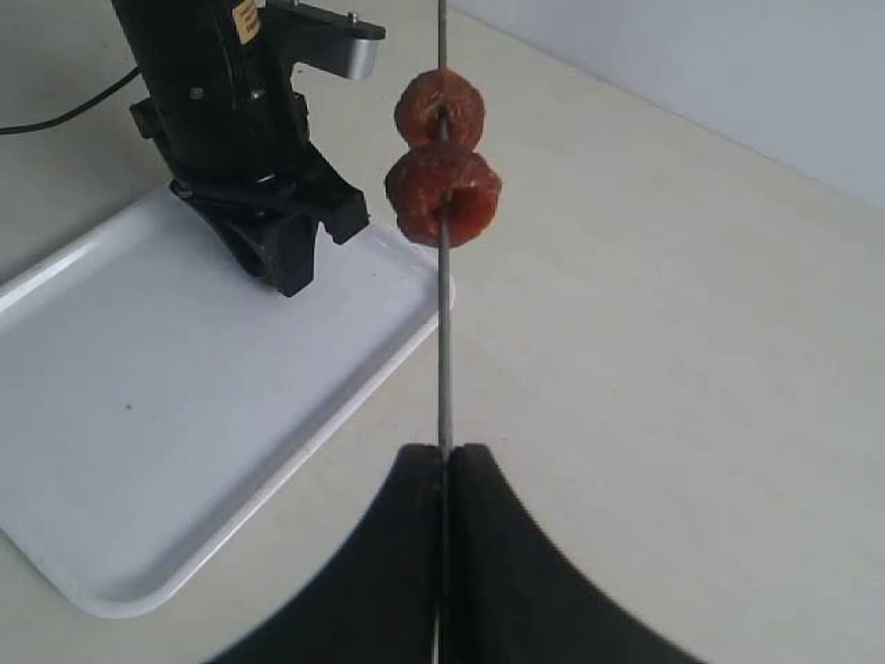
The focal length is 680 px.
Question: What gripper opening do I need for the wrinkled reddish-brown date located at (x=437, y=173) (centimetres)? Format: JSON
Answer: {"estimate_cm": 2.1}

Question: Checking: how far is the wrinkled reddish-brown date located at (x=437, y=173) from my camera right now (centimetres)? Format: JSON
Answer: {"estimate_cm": 13.1}

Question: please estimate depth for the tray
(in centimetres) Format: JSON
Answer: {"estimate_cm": 36.8}

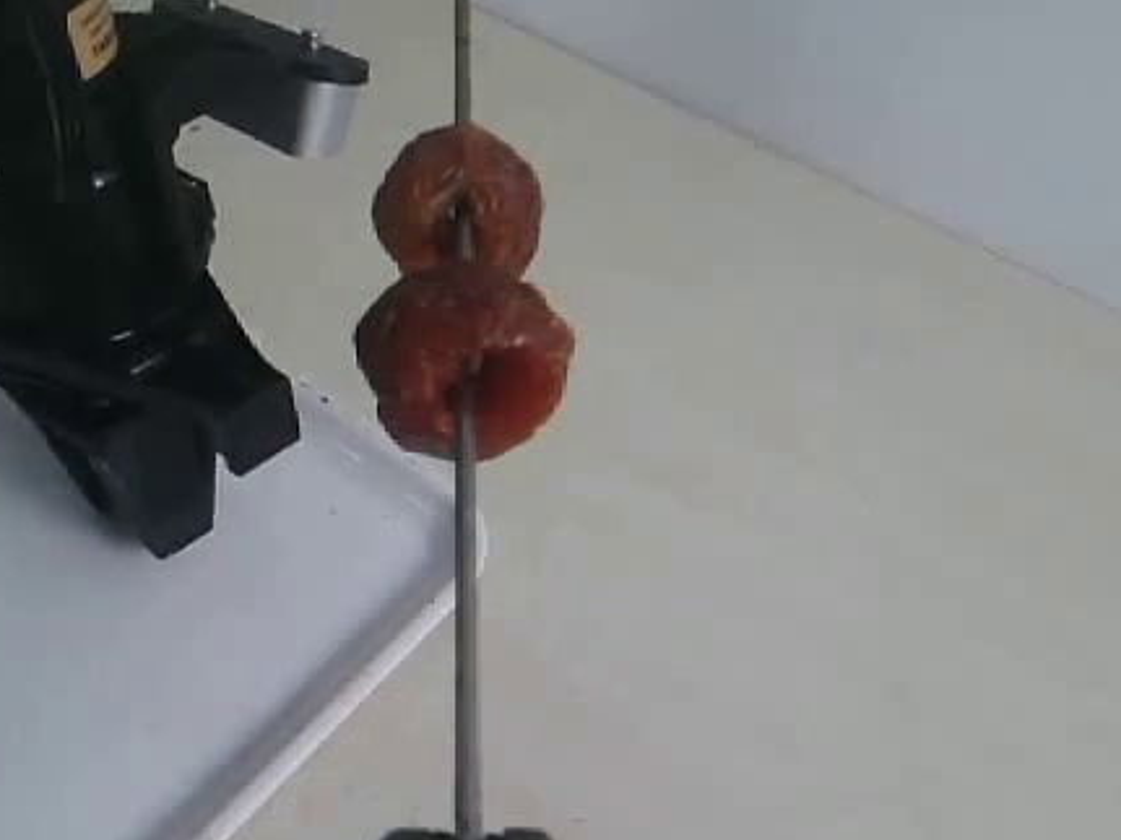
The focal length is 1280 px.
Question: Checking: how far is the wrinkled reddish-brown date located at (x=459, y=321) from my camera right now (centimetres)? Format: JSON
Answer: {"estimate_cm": 13.1}

